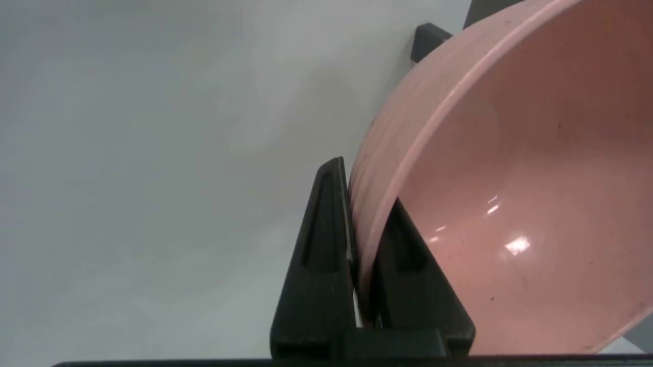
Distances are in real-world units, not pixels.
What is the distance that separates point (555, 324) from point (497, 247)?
0.039 m

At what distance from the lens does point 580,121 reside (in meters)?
0.131

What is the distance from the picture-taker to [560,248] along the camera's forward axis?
0.151 metres

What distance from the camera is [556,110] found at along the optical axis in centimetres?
12.9

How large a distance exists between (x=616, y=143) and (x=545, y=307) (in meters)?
0.075

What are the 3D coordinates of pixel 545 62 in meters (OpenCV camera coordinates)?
(0.078, -0.044, 0.116)

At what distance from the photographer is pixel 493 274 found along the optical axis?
152mm

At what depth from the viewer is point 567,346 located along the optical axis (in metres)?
0.136

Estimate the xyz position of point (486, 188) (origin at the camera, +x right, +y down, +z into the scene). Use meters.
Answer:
(0.073, 0.000, 0.151)

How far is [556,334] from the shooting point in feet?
0.458

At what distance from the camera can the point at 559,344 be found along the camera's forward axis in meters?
0.138

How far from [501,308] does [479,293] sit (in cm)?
1.1

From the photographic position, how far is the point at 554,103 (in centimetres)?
12.7

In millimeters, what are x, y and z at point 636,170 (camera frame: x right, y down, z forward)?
(125, -7, 131)

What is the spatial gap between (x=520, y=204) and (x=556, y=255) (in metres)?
0.028

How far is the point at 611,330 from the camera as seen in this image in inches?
5.28

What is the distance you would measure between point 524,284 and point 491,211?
0.036 metres

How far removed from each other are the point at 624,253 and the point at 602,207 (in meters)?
0.021
